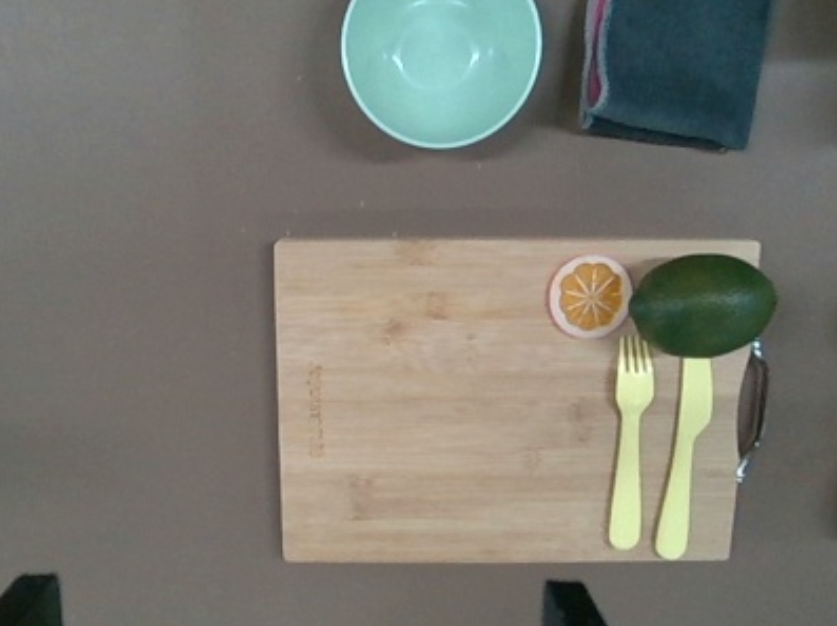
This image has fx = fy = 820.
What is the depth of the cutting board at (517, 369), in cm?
61.2
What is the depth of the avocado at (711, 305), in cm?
48.2
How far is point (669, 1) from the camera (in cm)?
51.6
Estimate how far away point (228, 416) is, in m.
0.596
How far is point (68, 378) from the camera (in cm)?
59.2
